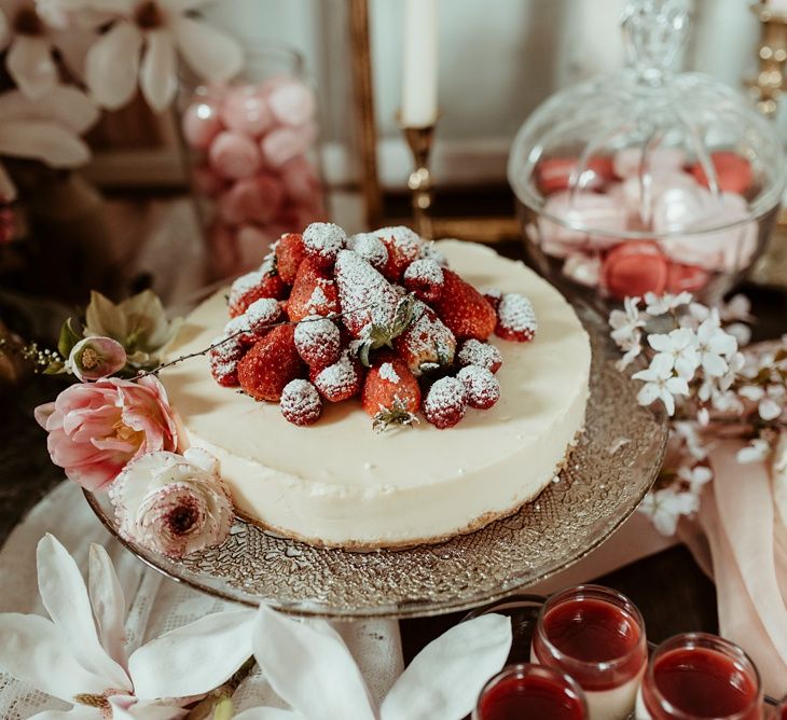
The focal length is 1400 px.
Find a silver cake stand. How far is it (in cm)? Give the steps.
Pixel: (460, 558)
Opposite edges: (167, 576), (659, 464)
Apparent span = sqrt((659 - 167)^2 + (576 - 464)^2) = 505 px
Actual span ≈ 27.0 cm
Distance = focal length * actual span / apparent span = 1400 * 27.0 / 505 = 74.9 cm
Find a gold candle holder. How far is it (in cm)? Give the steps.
Pixel: (420, 176)
Opposite edges: (418, 127), (424, 236)
Apparent span = sqrt((424 - 418)^2 + (236 - 127)^2) = 109 px
Actual span ≈ 8.1 cm
Distance = focal length * actual span / apparent span = 1400 * 8.1 / 109 = 104.0 cm
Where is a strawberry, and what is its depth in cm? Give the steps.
Pixel: (364, 295)
Opposite edges: (344, 250), (381, 329)
Apparent span = sqrt((381 - 344)^2 + (329 - 250)^2) = 87 px
Actual span ≈ 4.6 cm
Distance = focal length * actual span / apparent span = 1400 * 4.6 / 87 = 74.0 cm
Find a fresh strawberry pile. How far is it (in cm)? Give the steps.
Pixel: (364, 330)
Opposite edges: (232, 320), (529, 340)
Apparent span = sqrt((529 - 232)^2 + (340 - 320)^2) = 298 px
Actual span ≈ 16.1 cm
Distance = focal length * actual span / apparent span = 1400 * 16.1 / 298 = 75.6 cm
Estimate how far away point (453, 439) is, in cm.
74.7
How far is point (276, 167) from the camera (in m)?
1.05
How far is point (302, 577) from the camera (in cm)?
73.7
